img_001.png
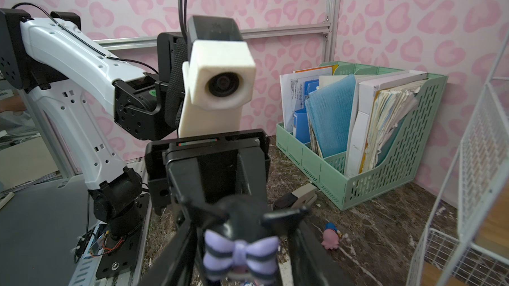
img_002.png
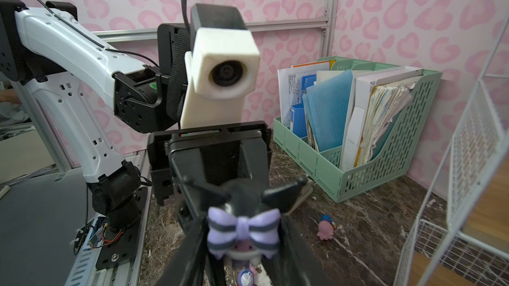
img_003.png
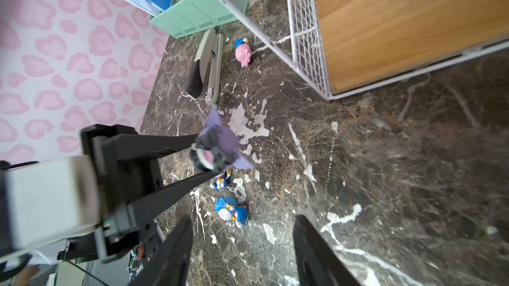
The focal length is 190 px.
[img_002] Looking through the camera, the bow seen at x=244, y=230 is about 85 mm away.
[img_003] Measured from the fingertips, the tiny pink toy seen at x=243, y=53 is 269 mm away.
